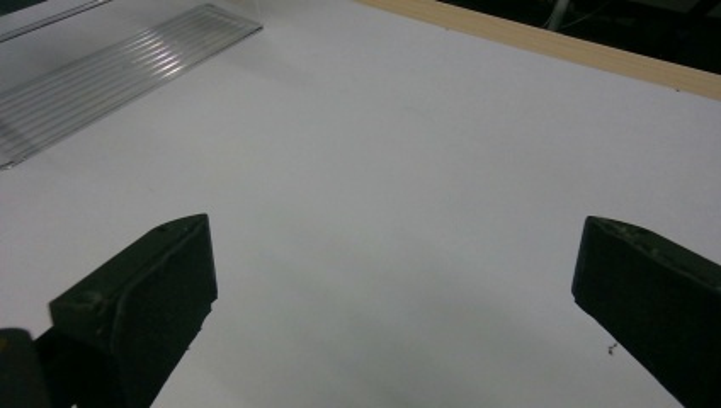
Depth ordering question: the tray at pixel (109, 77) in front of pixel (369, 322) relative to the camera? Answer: No
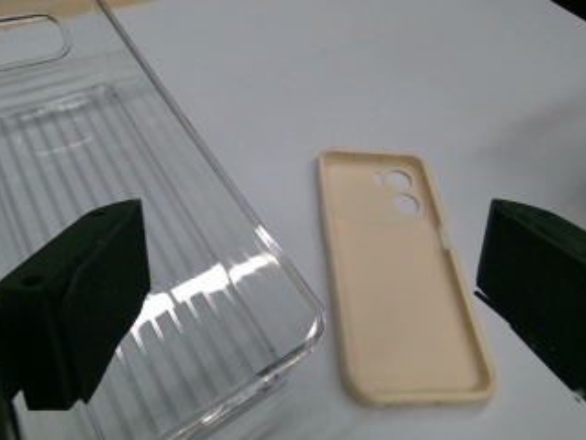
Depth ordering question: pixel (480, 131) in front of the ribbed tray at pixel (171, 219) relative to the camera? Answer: No
